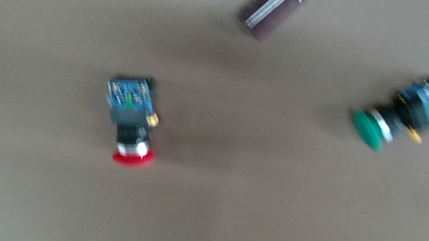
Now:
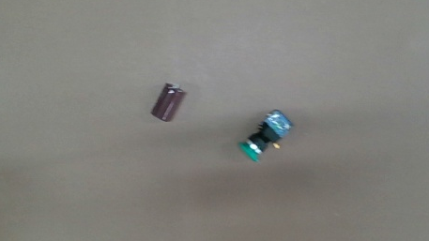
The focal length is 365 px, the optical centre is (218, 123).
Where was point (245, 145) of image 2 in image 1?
[369, 119]
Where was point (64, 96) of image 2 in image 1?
out of view
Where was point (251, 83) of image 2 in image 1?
[413, 21]
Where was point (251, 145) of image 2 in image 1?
[379, 123]
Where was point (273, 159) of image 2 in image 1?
[389, 149]
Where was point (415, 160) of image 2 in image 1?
out of view
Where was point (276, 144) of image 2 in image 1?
[416, 134]
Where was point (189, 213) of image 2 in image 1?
[233, 187]
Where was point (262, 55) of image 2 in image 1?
out of view
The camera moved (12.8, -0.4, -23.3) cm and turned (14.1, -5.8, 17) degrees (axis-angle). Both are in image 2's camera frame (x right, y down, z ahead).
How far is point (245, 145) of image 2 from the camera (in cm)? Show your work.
Same point in image 1: (369, 119)
Lens distortion: small
With the camera's turn undone = (369, 119) rotated by (-14.1, 5.8, -17) degrees = (422, 158)
Disparity in x = 422 − 245 = 177 px
Pixels from centre = 422 − 218 = 204 px
Depth = (focal length × move right − pixels from centre × move ahead) ÷ disparity = (365 × 12.8 − 204 × (-23.3)) ÷ 177 = (4672 − (-4753.2)) ÷ 177 = 9425.2 ÷ 177 = 53.2 cm
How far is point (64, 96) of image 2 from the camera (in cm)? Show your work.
Same point in image 1: out of view, so can't triangulate
Depth ≈ 56.1 cm
